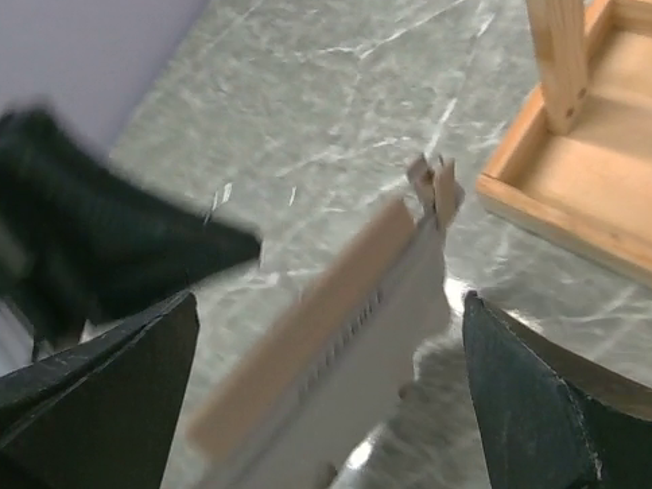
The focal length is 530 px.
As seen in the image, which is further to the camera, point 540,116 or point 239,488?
point 540,116

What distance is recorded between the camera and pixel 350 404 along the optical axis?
1.149ft

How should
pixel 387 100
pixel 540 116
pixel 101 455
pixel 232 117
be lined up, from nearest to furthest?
pixel 101 455 < pixel 540 116 < pixel 387 100 < pixel 232 117

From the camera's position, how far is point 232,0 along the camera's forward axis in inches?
31.41

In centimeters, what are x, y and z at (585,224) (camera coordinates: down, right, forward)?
(-1.7, 21.1, 42.1)

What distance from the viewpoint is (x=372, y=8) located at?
0.667 meters

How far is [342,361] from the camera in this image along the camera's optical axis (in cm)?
32.1

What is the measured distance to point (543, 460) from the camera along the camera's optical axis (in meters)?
0.086

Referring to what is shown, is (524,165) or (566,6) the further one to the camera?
(524,165)

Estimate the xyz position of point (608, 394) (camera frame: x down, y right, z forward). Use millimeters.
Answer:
(23, 43, 78)

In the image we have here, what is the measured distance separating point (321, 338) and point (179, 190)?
480mm

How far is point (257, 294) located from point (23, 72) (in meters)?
0.441

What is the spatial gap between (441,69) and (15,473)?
0.593 meters

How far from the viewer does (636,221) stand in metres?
0.446

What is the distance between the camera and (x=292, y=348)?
0.292 metres

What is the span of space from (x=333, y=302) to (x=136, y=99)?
2.173 ft

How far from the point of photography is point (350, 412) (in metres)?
0.355
